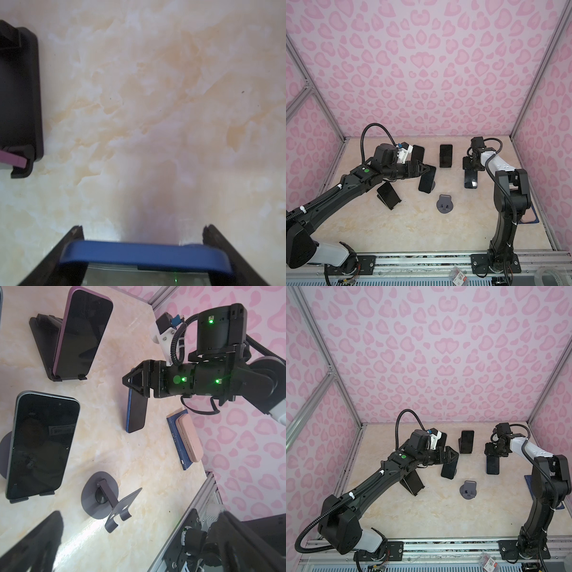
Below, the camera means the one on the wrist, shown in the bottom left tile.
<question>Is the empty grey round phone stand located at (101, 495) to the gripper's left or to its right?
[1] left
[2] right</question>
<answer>[1]</answer>
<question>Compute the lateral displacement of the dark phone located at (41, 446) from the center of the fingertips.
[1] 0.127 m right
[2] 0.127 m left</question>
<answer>[2]</answer>
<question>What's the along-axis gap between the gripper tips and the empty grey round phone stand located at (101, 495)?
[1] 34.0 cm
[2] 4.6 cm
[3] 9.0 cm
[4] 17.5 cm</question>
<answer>[4]</answer>
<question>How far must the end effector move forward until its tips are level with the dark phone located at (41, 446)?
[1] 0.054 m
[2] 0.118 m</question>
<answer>[2]</answer>
